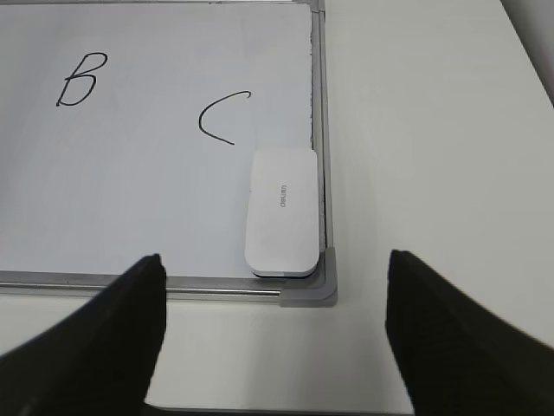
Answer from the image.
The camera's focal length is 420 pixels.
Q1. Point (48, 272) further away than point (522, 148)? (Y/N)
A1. N

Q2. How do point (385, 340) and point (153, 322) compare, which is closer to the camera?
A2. Point (153, 322) is the nearer one.

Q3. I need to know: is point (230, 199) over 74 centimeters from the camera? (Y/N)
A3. N

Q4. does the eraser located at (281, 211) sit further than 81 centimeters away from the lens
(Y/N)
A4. N

